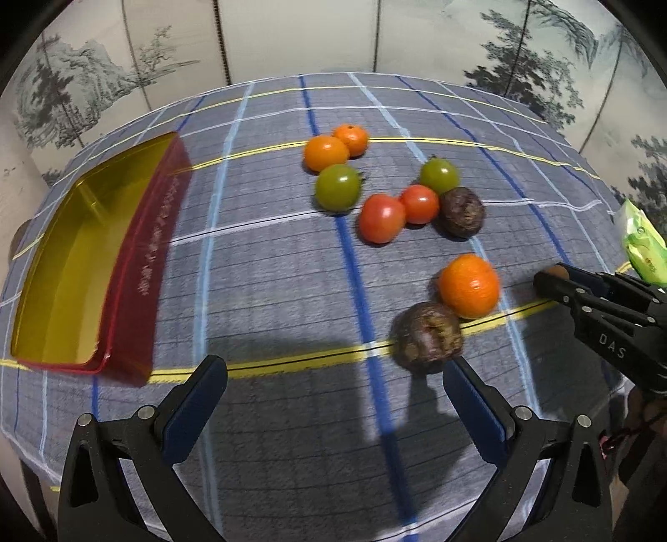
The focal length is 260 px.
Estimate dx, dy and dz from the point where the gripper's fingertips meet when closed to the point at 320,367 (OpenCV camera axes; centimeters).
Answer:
(-0.7, 1.2, 0.4)

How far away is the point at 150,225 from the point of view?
0.147 metres

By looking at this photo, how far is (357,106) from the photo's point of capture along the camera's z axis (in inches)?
11.99

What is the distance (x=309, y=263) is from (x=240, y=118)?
0.914 feet

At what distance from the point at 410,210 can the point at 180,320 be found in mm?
175

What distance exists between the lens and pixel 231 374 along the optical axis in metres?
0.132

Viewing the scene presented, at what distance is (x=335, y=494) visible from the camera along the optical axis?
0.321 ft

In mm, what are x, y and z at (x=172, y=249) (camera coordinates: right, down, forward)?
(-130, -26, 176)

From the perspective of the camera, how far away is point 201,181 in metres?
0.218

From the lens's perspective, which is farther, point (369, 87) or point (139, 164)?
point (369, 87)

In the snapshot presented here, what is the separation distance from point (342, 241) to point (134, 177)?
0.265 m

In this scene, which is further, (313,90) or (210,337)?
(313,90)

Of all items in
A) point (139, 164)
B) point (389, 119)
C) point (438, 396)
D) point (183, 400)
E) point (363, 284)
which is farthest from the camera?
point (389, 119)

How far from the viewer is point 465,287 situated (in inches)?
5.03

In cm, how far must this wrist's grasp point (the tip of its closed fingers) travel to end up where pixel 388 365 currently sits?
3.3

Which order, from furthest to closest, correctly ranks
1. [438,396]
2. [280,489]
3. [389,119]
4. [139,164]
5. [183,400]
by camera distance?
[389,119]
[139,164]
[438,396]
[280,489]
[183,400]

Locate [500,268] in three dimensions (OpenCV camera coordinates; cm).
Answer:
(12.9, -1.0, 16.9)

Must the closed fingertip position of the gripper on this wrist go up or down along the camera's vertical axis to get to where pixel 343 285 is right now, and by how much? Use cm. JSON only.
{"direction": "up", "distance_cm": 3.3}

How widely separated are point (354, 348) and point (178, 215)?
0.189 metres

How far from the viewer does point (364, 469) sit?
0.346ft

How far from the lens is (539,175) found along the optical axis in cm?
24.6

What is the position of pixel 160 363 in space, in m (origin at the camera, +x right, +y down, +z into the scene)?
(-0.113, 0.053, 0.132)

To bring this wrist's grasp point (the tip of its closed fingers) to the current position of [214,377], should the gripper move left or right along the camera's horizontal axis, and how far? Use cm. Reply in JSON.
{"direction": "left", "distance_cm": 4.8}

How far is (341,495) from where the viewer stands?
0.320ft

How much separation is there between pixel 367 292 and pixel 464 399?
0.295 feet

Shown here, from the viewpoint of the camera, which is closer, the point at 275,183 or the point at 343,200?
the point at 343,200

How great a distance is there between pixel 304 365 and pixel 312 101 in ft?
1.188
